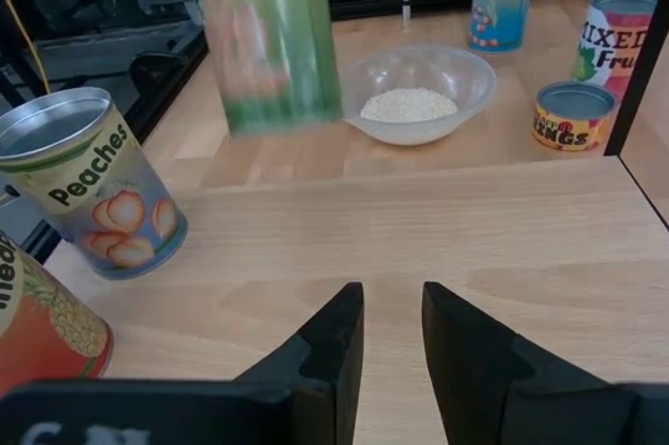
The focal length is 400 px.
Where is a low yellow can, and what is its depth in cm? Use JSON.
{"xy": [575, 107], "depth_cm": 34.9}
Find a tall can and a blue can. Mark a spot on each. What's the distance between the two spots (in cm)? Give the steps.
Tall can: pixel (61, 146), depth ≈ 19.6 cm
Blue can: pixel (494, 24), depth ≈ 47.7 cm
Difference across the image ≈ 37.2 cm
Depth difference = 47.7 − 19.6 = 28.1 cm
Straight-line distance = √(difference across the image² + depth difference²) = √(37.2² + 28.1²) = 46.6 cm
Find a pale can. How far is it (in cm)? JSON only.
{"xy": [618, 17], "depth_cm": 34.5}
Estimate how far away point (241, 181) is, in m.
0.39
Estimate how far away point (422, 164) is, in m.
0.37
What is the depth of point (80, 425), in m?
0.04
